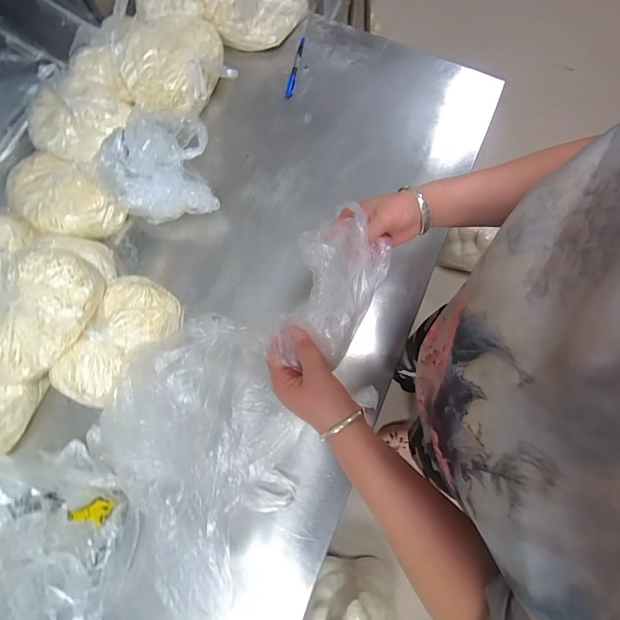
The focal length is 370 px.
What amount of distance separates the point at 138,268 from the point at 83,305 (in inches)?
5.05

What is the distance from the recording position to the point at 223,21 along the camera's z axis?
69.6cm

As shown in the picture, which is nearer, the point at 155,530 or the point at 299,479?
the point at 155,530

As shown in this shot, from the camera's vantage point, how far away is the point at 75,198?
621 mm

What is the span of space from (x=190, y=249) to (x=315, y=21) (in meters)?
0.541

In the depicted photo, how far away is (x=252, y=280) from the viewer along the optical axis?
0.645 meters

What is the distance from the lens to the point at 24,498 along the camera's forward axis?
18.46 inches

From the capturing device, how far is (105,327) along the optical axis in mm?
560

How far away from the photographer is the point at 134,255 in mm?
665

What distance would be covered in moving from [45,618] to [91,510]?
0.124 m

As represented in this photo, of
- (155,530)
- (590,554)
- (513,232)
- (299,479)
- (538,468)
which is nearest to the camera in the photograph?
(590,554)

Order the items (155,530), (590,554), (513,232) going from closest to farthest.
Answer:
(590,554) → (513,232) → (155,530)

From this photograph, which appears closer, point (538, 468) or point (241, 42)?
point (538, 468)

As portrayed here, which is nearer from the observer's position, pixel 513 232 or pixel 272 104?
pixel 513 232

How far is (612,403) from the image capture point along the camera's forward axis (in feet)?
0.592

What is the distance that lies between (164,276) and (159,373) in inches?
9.05

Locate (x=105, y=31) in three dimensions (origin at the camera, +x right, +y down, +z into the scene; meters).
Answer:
(-0.373, -0.511, 0.677)

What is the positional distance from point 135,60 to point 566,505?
0.829 metres

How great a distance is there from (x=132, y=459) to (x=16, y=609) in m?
0.224

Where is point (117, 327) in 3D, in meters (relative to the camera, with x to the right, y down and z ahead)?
(-0.279, 0.023, 0.558)

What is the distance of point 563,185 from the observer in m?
0.250

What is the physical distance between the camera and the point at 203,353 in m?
0.507

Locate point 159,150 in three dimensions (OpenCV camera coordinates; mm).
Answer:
(-250, -268, 622)
